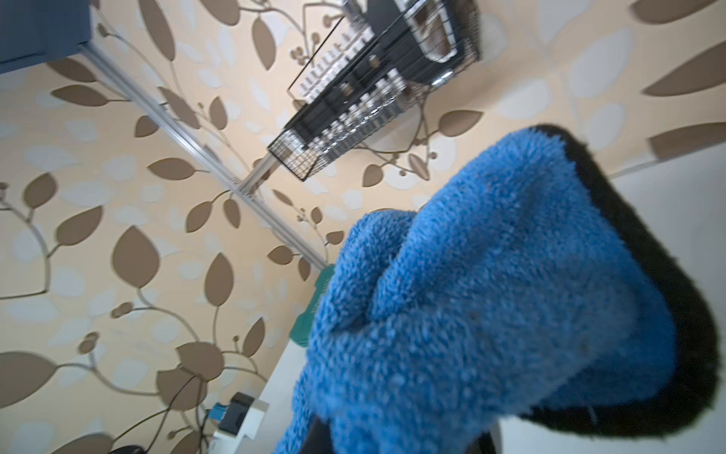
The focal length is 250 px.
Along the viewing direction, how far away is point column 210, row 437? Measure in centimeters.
69.0

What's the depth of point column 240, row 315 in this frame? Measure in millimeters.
812

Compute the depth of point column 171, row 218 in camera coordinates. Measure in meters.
0.760

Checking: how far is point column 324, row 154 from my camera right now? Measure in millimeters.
444

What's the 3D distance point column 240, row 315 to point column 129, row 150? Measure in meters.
0.557

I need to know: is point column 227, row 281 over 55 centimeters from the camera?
Yes.

